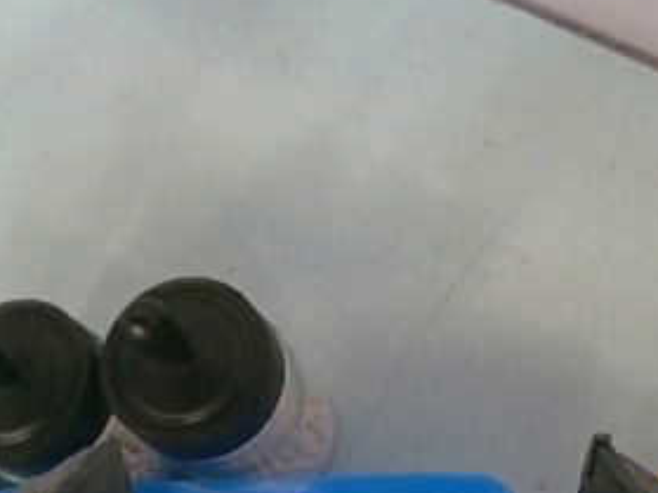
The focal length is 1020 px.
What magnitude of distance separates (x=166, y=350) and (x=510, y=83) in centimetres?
24.4

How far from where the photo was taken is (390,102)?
51.1cm

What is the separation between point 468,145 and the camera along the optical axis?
1.611ft

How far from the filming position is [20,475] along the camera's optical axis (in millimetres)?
365

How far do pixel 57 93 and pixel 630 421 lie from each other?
1.125ft

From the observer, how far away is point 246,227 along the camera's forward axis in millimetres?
498

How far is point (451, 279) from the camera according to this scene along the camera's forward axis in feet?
1.519

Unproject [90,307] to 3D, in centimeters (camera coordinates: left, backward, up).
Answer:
(11.5, -49.8, -3.1)

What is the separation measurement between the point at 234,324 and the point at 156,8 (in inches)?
10.65

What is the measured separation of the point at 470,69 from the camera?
0.508 m

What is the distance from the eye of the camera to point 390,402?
0.444m

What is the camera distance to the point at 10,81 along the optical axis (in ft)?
1.873

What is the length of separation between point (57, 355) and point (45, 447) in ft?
0.109

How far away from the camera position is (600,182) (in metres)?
0.468

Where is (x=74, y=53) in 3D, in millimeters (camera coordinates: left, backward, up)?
(137, -569, 103)

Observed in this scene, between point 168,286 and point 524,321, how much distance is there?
16.5 cm

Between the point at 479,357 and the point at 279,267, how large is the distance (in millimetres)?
106

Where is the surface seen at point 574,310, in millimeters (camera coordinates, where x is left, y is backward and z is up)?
(-108, -444, -29)
